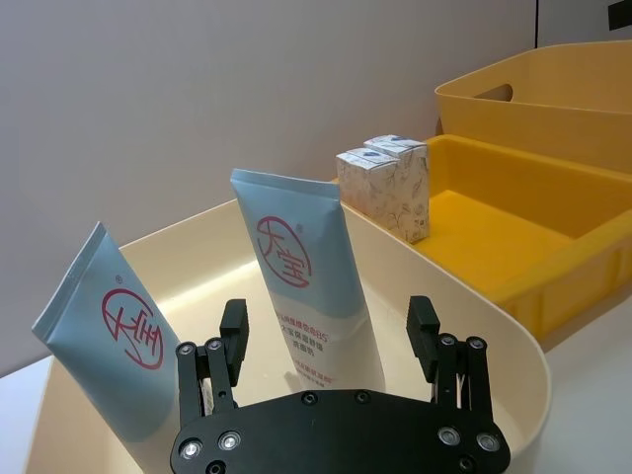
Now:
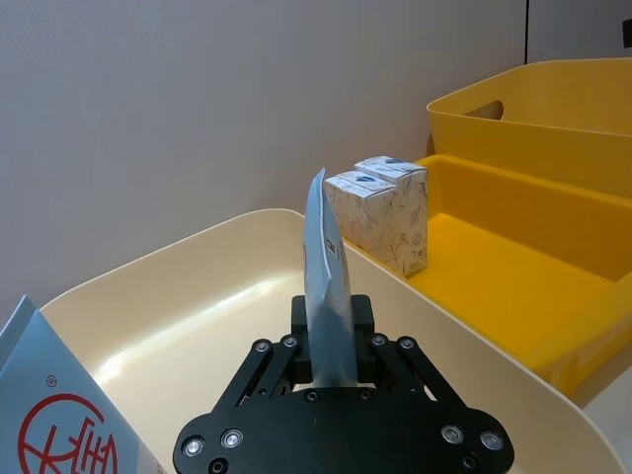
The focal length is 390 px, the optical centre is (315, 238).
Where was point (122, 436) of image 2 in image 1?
[166, 330]
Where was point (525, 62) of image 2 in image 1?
[536, 46]
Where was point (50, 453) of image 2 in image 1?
[121, 322]
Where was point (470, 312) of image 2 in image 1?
[464, 274]
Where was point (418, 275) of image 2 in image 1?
[420, 242]
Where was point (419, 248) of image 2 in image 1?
[420, 218]
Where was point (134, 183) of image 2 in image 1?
[170, 158]
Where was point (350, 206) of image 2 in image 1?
[357, 178]
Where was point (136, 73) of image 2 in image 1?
[173, 62]
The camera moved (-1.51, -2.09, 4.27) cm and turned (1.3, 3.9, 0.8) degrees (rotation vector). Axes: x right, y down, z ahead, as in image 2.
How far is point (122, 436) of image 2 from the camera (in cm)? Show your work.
Same point in image 1: (166, 330)
Lens distortion: small
Without the rotation = (166, 330) rotated by (-1.3, -3.9, -0.8) degrees = (135, 345)
Disparity in y = 345 − 436 = -91 px
Pixels from centre = 345 − 238 = 107 px
Depth = (focal length × move down − pixels from centre × move ahead) ÷ disparity = (390 × (-2.09) − 107 × 4.27) ÷ (-91) = (-815.1 − 456.89) ÷ (-91) = -1271.99 ÷ (-91) = 14.0 cm
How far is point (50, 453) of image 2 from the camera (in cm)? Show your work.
Same point in image 1: (121, 322)
Lens distortion: small
Without the rotation = (121, 322) rotated by (-1.3, -3.9, -0.8) degrees = (87, 338)
Disparity in y = 338 − 453 = -115 px
Pixels from centre = 338 − 238 = 100 px
Depth = (focal length × move down − pixels from centre × move ahead) ÷ disparity = (390 × (-2.09) − 100 × 4.27) ÷ (-115) = (-815.1 − 427) ÷ (-115) = -1242.1 ÷ (-115) = 10.8 cm
